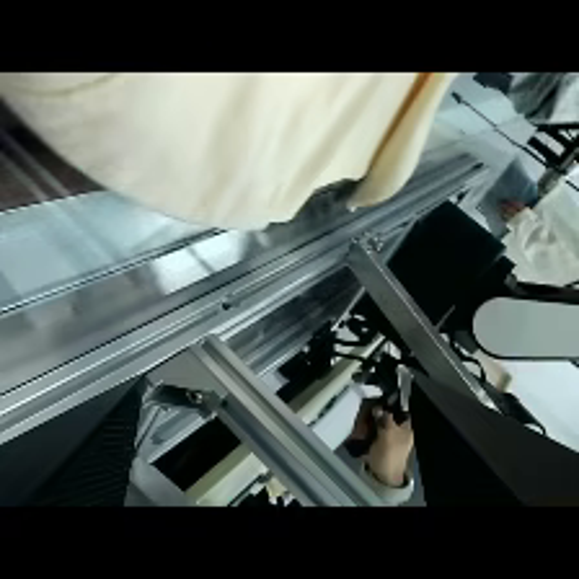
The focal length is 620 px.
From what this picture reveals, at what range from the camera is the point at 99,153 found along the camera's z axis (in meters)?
0.165

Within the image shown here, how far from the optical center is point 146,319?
11.18 inches

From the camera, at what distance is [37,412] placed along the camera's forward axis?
234mm

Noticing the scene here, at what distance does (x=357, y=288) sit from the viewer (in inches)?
22.10

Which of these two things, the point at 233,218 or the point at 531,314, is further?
the point at 531,314

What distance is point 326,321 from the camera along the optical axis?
0.572 meters

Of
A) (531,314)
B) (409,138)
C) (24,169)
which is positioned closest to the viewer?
(24,169)

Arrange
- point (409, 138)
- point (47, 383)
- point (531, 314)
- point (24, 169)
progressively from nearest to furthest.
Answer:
point (24, 169) → point (47, 383) → point (409, 138) → point (531, 314)

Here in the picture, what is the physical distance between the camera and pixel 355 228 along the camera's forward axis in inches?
17.55

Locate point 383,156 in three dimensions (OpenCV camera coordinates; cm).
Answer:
(6.5, -8.2, 35.7)

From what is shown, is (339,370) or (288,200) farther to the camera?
(339,370)

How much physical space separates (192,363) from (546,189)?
2019 millimetres

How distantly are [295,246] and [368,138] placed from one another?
0.088 m

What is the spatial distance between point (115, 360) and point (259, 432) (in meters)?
0.072

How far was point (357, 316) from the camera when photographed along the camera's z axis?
1.981ft

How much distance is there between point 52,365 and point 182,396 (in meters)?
0.062

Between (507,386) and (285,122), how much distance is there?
4941 mm

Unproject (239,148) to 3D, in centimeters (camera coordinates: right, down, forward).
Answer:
(-1.1, -5.4, 22.4)

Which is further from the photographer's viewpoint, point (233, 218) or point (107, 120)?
point (233, 218)

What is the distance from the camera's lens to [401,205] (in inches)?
20.21

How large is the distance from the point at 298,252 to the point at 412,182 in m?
0.201

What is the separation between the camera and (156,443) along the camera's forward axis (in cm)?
38.1

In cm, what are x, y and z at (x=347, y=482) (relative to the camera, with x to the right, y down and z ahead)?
(3.4, 8.1, 27.3)
